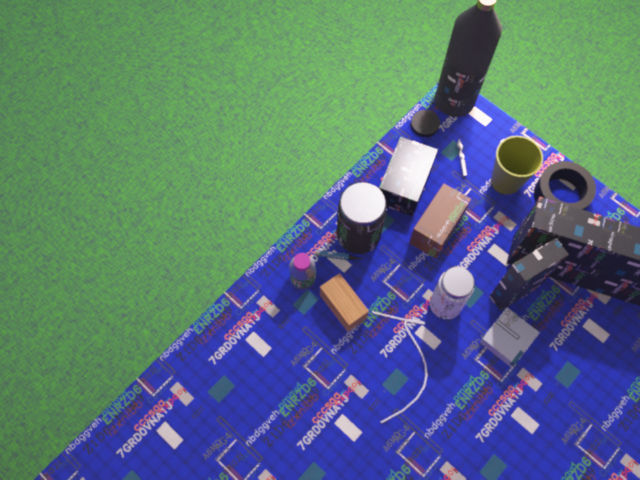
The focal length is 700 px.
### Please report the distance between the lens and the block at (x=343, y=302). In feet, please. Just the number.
4.2

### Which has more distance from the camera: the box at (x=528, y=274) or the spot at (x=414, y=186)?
spot at (x=414, y=186)

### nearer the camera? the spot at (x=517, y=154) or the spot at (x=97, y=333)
spot at (x=517, y=154)

